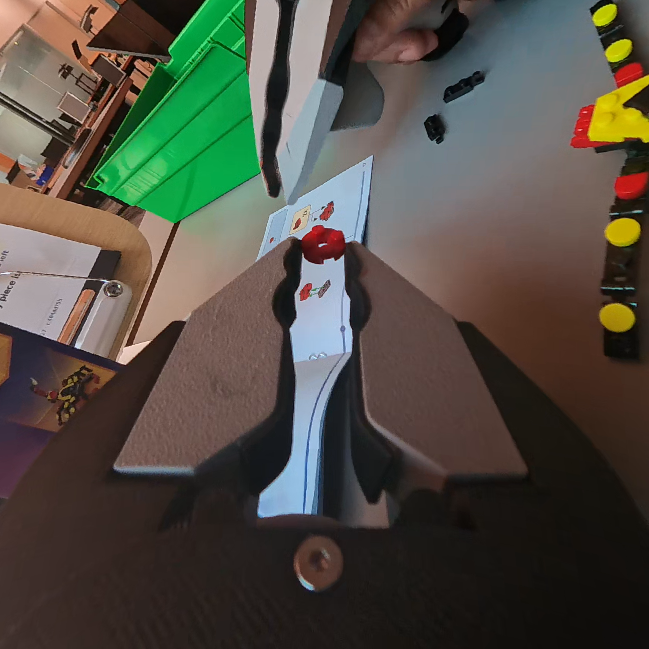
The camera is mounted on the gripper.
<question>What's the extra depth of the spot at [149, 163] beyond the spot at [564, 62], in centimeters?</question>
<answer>Roughly 20.2 centimeters</answer>
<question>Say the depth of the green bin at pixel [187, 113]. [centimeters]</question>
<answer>Roughly 29.7 centimeters</answer>
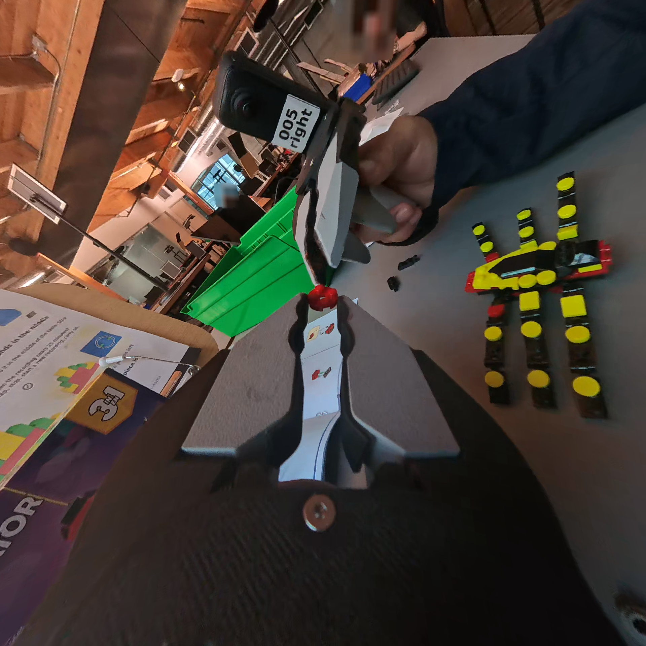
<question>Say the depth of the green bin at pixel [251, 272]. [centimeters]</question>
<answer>Roughly 36.9 centimeters</answer>
